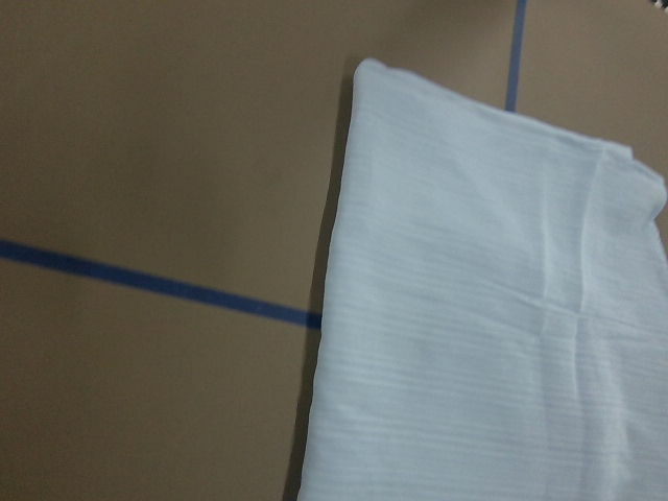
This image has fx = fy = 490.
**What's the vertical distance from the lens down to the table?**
approx. 29.1 centimetres

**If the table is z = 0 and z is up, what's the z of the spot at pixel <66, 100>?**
approx. 0.0 centimetres

